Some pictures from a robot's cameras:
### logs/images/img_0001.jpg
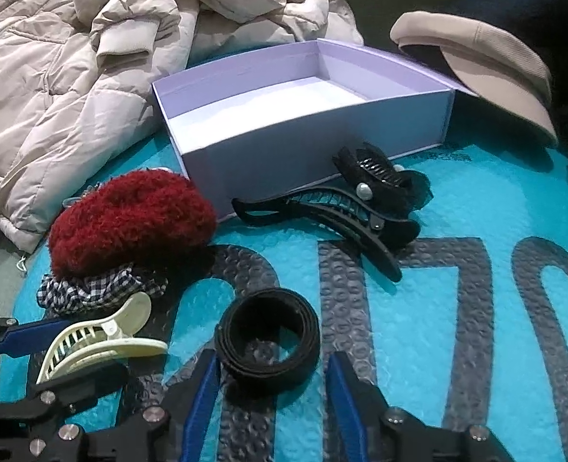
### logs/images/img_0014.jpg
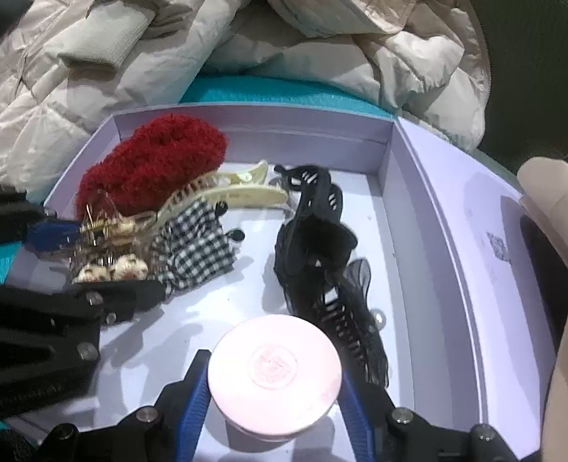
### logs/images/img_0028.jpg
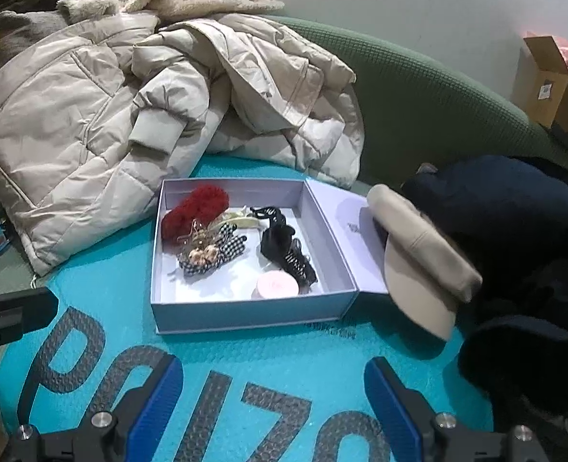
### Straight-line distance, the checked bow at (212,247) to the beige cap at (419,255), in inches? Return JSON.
{"value_in": 9.9}

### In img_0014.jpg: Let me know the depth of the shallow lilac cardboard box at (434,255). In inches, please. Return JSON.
{"value_in": 5.6}

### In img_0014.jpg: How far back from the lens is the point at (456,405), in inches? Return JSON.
{"value_in": 3.7}

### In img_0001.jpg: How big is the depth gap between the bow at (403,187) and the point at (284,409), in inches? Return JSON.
{"value_in": 2.4}

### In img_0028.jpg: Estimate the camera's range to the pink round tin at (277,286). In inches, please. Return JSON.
{"value_in": 13.8}

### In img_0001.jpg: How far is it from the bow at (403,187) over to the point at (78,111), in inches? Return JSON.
{"value_in": 12.9}

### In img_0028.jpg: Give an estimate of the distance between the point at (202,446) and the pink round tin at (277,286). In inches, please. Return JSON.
{"value_in": 7.9}

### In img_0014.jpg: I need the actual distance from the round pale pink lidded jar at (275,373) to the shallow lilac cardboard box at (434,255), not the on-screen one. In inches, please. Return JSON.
{"value_in": 4.0}

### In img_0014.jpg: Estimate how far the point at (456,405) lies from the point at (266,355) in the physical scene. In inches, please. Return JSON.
{"value_in": 3.4}

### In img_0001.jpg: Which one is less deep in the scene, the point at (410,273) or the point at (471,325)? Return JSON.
{"value": "point at (471,325)"}

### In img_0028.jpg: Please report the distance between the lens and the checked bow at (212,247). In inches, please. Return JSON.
{"value_in": 13.9}

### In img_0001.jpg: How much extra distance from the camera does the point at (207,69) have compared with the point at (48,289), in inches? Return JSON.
{"value_in": 7.3}

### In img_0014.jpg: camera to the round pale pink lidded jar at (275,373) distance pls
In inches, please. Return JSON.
{"value_in": 3.8}

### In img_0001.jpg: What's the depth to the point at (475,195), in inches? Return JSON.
{"value_in": 7.7}

